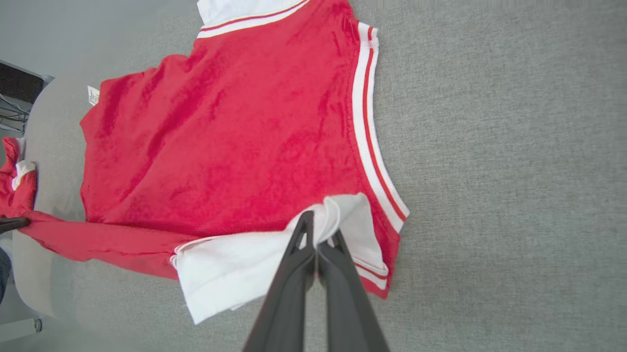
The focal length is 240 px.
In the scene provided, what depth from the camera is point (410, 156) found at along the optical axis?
0.577 feet

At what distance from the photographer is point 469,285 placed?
0.16 metres

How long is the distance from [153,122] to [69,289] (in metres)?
0.30

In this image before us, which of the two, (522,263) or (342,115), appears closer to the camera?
(522,263)

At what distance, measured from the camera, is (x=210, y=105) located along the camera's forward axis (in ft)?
0.79

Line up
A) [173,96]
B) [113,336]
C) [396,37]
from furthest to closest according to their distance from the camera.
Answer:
[113,336] > [173,96] > [396,37]

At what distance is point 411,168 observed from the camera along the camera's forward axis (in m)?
0.17

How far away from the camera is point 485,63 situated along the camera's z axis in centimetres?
16.5

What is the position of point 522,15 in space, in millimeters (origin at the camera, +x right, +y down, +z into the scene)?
(146, -125, 160)

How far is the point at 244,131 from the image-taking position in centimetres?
22.5

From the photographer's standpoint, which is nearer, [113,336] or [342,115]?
[342,115]

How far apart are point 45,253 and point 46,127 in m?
0.25

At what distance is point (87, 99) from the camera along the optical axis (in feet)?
1.25

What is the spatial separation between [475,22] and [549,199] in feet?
0.44

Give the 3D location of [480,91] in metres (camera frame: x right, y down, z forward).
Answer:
(0.116, -0.072, 0.164)

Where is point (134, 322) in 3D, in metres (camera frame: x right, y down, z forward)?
(-0.209, 0.150, 0.275)

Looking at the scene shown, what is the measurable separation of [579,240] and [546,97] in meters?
0.09

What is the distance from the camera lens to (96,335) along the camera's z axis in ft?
1.02

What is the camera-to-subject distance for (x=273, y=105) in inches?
8.58

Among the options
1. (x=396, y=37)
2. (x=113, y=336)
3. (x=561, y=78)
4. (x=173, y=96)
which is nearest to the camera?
(x=561, y=78)

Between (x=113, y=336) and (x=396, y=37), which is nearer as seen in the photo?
(x=396, y=37)

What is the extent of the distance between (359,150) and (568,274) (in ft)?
0.51

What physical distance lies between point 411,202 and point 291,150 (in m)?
0.10
